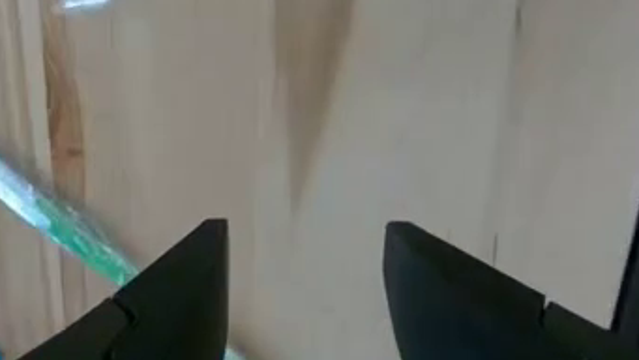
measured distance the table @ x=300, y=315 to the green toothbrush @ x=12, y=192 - 13.4 cm
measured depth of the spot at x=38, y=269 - 26.6 cm
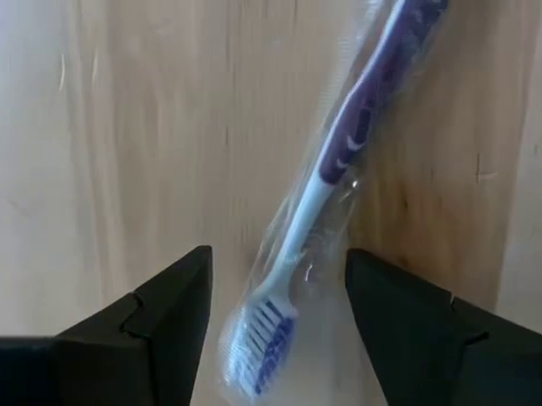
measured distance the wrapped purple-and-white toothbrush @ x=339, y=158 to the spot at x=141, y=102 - 5.4 cm
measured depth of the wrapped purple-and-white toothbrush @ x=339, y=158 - 9.1 cm
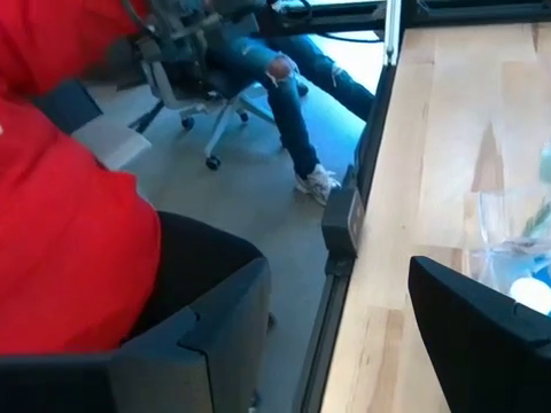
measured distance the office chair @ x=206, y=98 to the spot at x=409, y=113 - 123.0 cm
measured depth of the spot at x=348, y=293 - 32.8 cm
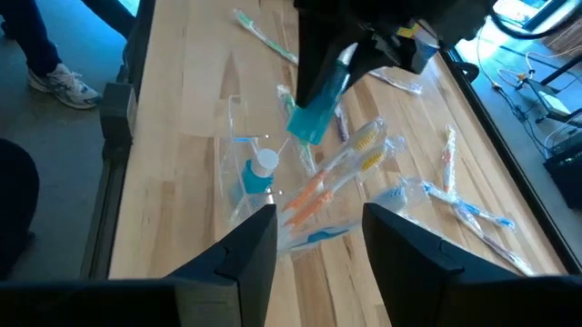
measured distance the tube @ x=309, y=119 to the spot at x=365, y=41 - 7.8 cm
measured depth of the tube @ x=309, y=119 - 24.5 cm
